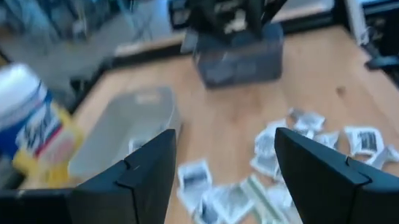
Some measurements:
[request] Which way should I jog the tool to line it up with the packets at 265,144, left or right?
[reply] right
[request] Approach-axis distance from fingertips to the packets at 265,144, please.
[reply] 22.9 centimetres
